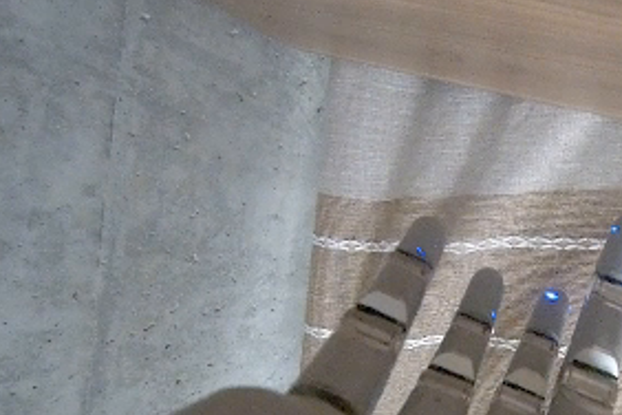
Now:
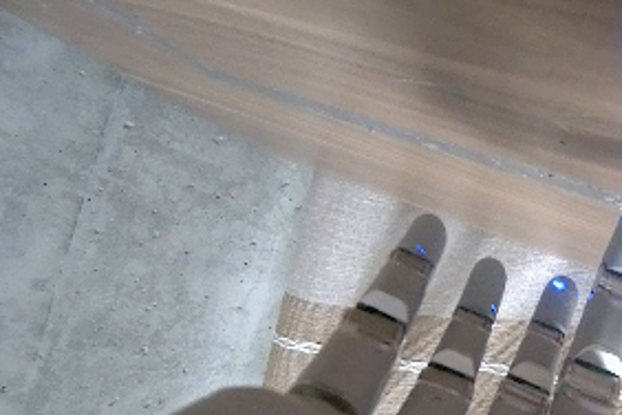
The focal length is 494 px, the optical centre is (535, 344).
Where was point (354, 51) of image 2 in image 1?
out of view
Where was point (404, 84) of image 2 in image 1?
out of view
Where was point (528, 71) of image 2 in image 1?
out of view
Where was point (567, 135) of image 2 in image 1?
out of view
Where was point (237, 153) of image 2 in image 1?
[252, 48]
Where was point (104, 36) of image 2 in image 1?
out of view
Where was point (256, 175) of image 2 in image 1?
[274, 72]
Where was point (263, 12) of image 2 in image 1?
out of view
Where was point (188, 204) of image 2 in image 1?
[214, 104]
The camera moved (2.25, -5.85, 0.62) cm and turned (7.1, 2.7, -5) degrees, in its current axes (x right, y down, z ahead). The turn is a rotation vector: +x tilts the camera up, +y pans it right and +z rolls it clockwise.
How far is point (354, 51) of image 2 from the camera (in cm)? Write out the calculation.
Match in image 1: out of view, so can't triangulate
Depth ≈ 17.5 cm
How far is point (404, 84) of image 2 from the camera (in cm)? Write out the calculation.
Match in image 1: out of view, so can't triangulate
Depth ≈ 18.5 cm
